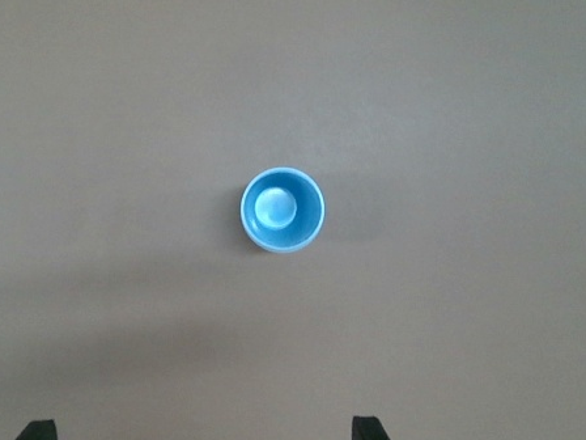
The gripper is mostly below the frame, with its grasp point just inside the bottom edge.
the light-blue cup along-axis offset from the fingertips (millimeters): 422
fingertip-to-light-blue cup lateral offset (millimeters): 65 to the right
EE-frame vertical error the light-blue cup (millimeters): 55 up
